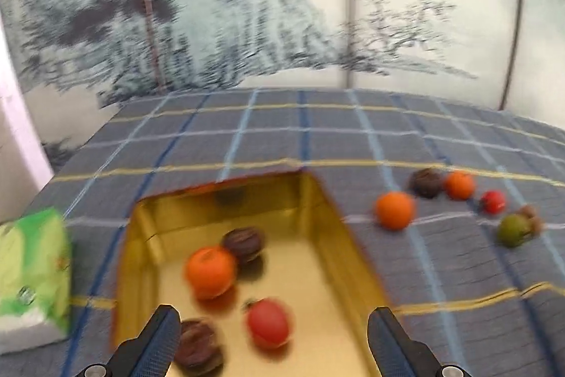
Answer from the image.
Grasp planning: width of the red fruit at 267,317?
I'd say 2.8 centimetres.
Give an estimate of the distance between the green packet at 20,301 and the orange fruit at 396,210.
35.1 centimetres
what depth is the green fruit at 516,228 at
Around 25.3 centimetres.
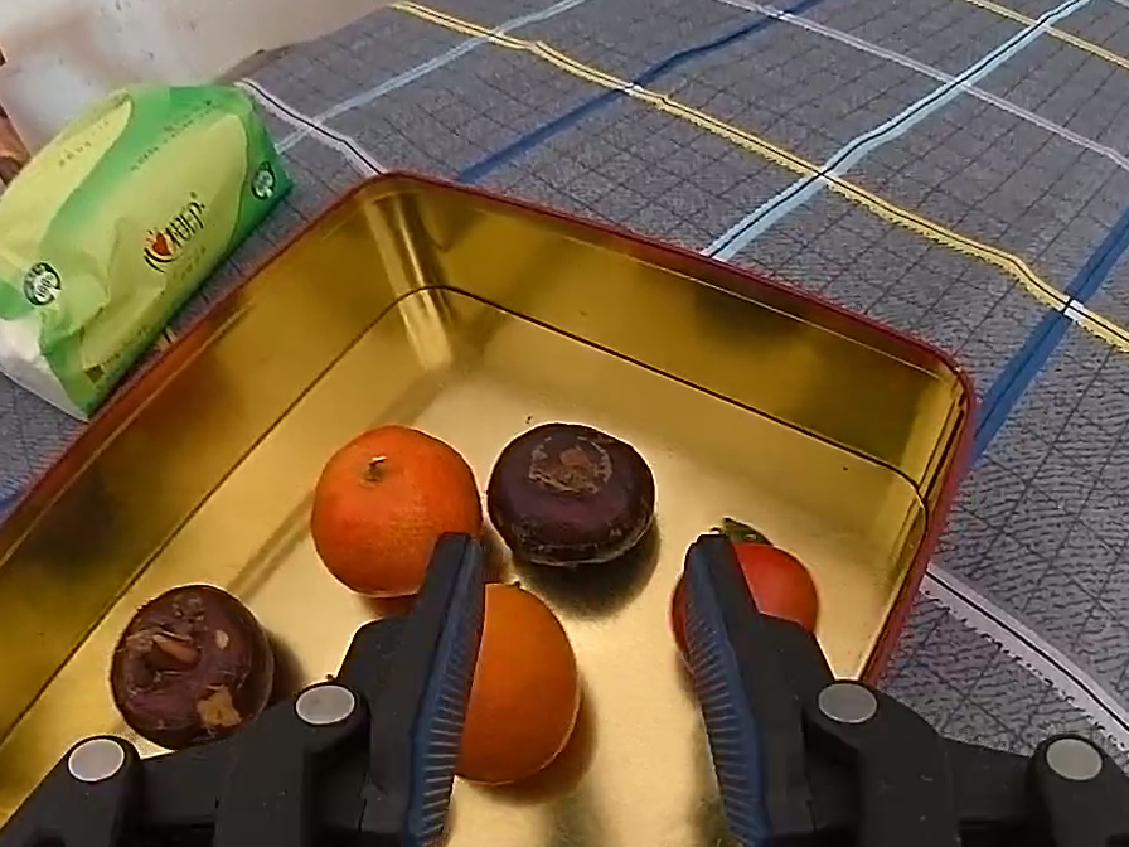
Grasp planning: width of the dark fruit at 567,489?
I'd say 3.8 centimetres.
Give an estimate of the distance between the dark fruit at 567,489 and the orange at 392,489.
3.9 centimetres
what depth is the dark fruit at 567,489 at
Around 17.1 centimetres.
